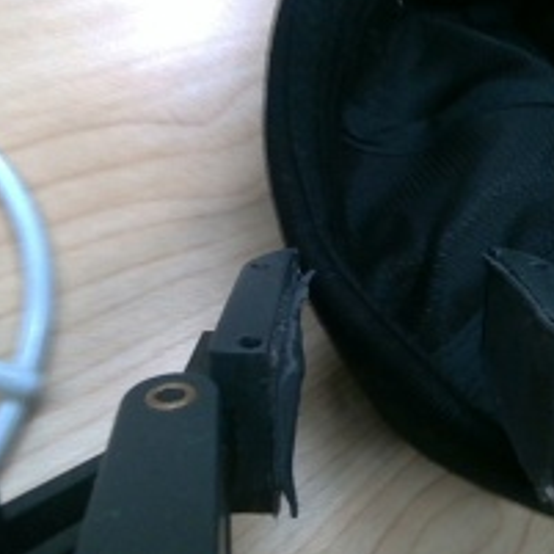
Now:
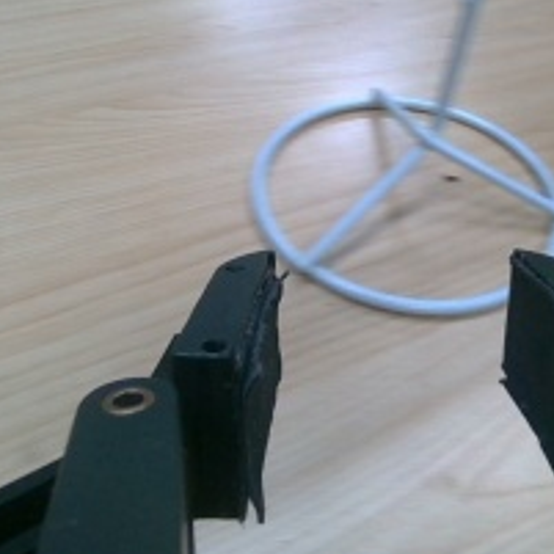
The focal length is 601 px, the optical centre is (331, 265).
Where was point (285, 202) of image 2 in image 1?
out of view
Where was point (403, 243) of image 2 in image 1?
out of view
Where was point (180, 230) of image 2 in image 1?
out of view
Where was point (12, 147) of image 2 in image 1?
out of view
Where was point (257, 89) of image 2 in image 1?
out of view
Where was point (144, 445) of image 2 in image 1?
on the gripper
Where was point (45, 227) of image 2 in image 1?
out of view
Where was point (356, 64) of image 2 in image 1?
out of view
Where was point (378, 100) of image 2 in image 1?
out of view
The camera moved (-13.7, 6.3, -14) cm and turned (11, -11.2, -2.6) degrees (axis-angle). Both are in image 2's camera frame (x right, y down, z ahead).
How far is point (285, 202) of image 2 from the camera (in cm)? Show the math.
Match in image 1: out of view, so can't triangulate
Depth by eye ≈ 25.7 cm
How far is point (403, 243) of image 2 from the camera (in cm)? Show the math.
Match in image 1: out of view, so can't triangulate
Depth by eye ≈ 24.8 cm
